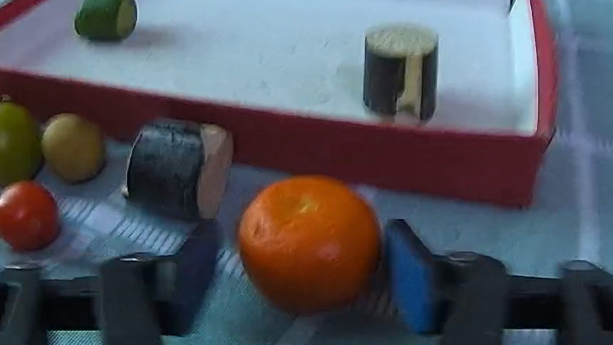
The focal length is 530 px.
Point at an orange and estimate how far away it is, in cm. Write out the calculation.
Position in the image: (309, 235)
Edges: (293, 177), (327, 310)
Apparent size = sqrt((327 - 293)**2 + (310 - 177)**2) = 137 px
Physical size ~ 4.1 cm
Distance = focal length * physical size / apparent size = 530 * 4.1 / 137 = 15.9 cm
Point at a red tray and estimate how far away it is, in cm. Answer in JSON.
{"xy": [246, 39], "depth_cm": 31.5}
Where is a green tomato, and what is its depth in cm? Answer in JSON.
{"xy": [6, 139], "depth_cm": 20.1}
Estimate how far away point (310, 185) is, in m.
0.16
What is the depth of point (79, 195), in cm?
20.6
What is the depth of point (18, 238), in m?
0.17
